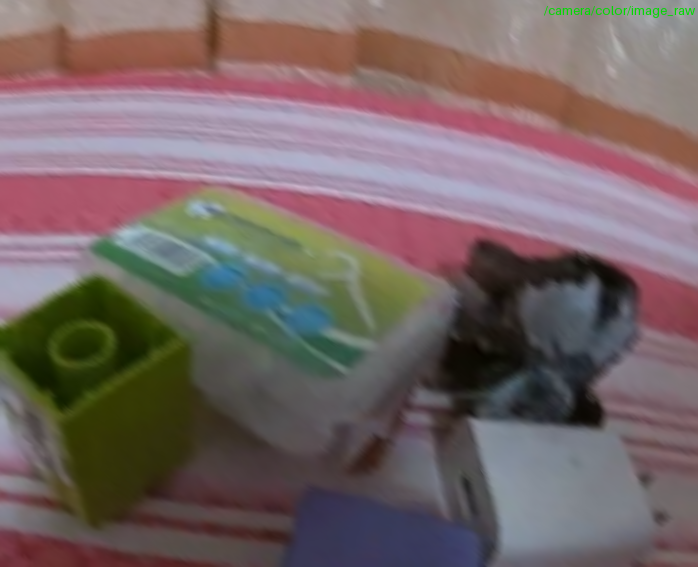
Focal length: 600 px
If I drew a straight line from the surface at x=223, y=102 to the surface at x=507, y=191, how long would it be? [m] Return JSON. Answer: {"estimate_m": 0.165}
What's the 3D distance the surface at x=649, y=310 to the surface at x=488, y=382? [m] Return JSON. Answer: {"estimate_m": 0.142}
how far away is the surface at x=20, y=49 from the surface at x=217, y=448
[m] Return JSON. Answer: {"estimate_m": 0.342}
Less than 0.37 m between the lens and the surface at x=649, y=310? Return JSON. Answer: {"estimate": true}
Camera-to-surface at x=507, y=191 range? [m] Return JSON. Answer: {"estimate_m": 0.305}
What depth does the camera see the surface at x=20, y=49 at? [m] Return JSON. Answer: {"estimate_m": 0.342}
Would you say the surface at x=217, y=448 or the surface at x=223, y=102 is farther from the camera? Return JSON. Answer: {"estimate": "surface at x=223, y=102"}
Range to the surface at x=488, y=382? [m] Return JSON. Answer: {"estimate_m": 0.147}
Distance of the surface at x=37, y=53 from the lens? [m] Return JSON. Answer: {"estimate_m": 0.346}
